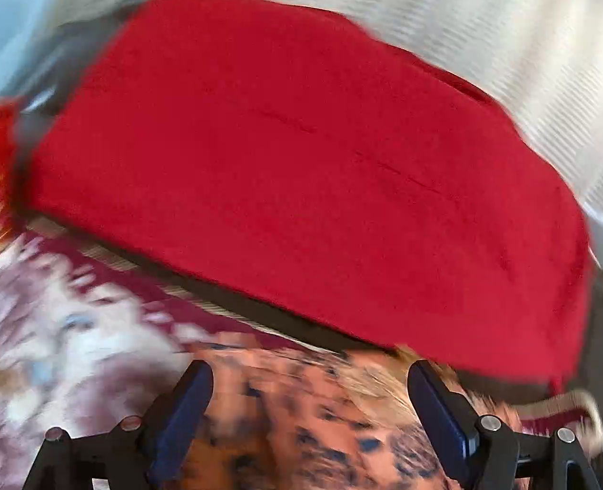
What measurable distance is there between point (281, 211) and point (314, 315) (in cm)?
13.0

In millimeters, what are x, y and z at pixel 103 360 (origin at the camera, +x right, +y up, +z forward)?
(-162, -87, 181)

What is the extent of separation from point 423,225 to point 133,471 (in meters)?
0.404

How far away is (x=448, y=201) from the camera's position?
1.273 ft

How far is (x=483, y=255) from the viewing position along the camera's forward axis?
0.396m

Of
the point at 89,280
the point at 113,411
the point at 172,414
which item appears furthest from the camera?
the point at 89,280

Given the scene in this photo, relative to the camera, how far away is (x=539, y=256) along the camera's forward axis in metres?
0.419

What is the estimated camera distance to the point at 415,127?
38.2cm

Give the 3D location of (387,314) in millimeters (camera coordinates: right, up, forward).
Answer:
(113, -89, 363)

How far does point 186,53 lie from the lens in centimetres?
33.2

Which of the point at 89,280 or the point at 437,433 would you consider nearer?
the point at 437,433

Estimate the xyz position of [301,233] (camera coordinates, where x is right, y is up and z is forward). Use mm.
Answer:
(-1, 14, 345)

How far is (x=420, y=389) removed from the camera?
87 mm

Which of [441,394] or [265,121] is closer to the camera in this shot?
[441,394]

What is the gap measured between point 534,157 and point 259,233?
1.857ft

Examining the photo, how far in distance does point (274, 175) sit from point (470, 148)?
0.318 m

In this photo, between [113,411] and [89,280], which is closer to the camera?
[113,411]

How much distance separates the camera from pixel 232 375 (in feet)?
0.650

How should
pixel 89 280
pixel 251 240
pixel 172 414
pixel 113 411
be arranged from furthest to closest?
1. pixel 251 240
2. pixel 89 280
3. pixel 113 411
4. pixel 172 414

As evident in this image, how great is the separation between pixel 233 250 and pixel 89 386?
0.213 metres

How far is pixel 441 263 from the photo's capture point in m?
0.382

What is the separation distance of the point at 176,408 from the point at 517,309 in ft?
1.786

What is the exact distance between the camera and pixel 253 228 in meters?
0.334
